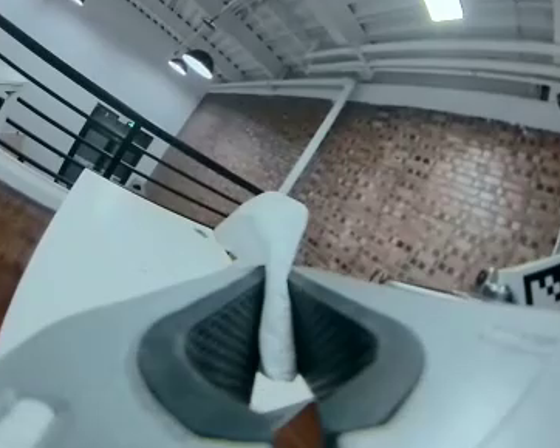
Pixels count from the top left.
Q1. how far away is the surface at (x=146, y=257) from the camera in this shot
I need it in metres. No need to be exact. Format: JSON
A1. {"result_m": 0.6}

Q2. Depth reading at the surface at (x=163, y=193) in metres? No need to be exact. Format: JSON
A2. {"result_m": 4.6}

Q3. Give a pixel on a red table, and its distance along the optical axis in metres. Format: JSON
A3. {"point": null, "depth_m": null}

